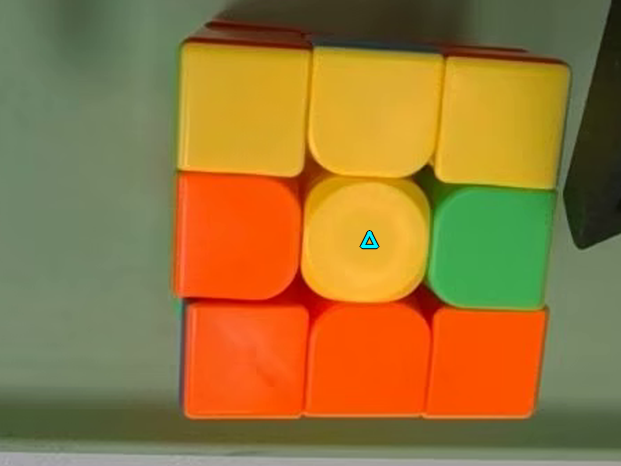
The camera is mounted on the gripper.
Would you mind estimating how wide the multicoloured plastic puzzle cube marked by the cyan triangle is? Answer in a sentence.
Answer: The true width of the multicoloured plastic puzzle cube marked by the cyan triangle is 0.054 meters.
